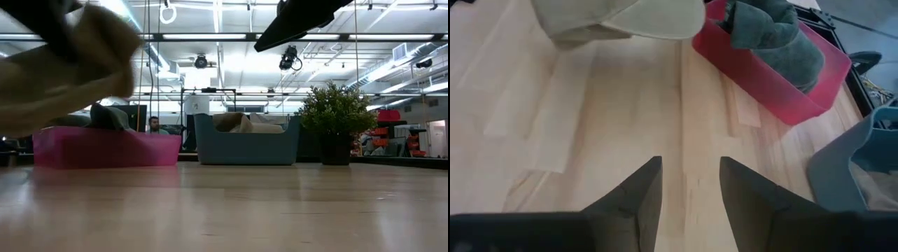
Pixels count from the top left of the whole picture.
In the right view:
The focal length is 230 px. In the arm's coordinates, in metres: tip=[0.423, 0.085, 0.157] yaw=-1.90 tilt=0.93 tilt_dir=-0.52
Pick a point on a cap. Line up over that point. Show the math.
Cap: pixel (618, 18)
Spot straight below the gripper: (641, 221)
Error right in the image ≈ -0.054 m
Error up in the image ≈ 0.161 m
Image right, in the arm's axes = (cos(yaw), sin(yaw)) = (cos(-1.90), sin(-1.90)) = (-0.323, -0.946)
Image up, in the arm's axes = (-sin(yaw), cos(yaw)) = (0.946, -0.323)
Move = error right × image right + error up × image up = -0.054 × (-0.323, -0.946) + 0.161 × (0.946, -0.323) = (0.170, -0.001) m
Goal = tip + move = (0.423, 0.085) + (0.170, -0.001) = (0.593, 0.084) m
Distance to move = √(0.170² + (-0.001)²) = 0.170 m
Lined up before the move (within 0.02 m)? 0.170 ≥ 0.02, so no
